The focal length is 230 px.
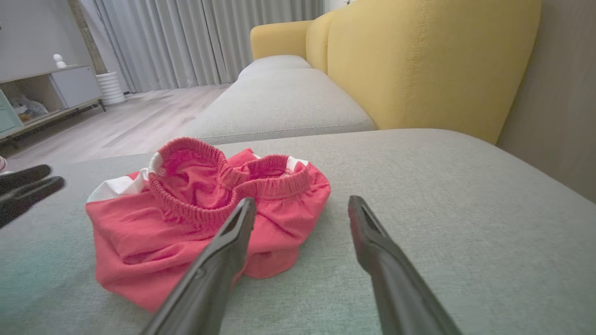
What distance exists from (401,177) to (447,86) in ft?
1.231

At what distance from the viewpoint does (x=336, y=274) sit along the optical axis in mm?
185

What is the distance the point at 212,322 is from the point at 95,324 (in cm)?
17.5

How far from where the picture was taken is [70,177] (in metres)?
0.361

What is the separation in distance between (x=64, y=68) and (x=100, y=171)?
8.906ft

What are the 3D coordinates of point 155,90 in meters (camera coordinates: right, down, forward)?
(-2.108, -1.405, 3.337)

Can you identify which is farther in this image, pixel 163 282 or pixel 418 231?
pixel 418 231

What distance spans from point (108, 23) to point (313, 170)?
14.096 ft

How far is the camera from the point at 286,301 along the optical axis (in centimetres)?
17.0

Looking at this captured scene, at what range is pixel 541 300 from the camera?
157mm

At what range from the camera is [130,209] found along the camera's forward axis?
188 millimetres

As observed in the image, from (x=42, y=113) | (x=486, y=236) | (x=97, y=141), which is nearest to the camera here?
(x=486, y=236)

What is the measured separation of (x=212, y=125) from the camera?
2.064ft

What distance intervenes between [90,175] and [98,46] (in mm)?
3776

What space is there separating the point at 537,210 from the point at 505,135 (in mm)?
493

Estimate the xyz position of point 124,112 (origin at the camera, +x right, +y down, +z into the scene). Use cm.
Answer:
(-185.6, -78.9, 240.4)

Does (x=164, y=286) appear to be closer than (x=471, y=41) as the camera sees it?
Yes

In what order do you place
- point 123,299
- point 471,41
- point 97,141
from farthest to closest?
point 97,141
point 471,41
point 123,299

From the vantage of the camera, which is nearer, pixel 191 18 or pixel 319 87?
pixel 319 87

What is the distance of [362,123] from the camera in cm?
62.7

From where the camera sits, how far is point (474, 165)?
313mm

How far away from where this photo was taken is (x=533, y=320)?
147 mm

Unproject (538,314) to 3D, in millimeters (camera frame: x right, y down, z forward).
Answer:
(168, 90, 150)
